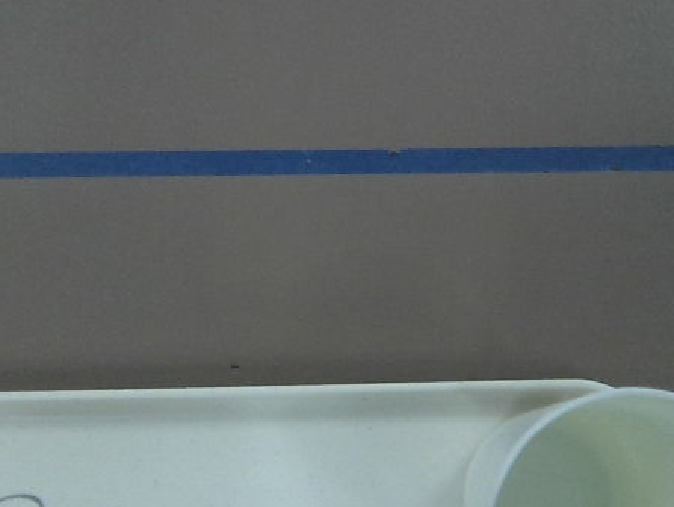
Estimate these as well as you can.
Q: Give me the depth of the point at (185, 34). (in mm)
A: 279mm
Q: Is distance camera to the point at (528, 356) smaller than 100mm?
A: no
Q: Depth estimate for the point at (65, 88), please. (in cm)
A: 27.5cm
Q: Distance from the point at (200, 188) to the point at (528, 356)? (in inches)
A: 5.4in
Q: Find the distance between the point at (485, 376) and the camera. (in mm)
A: 254mm
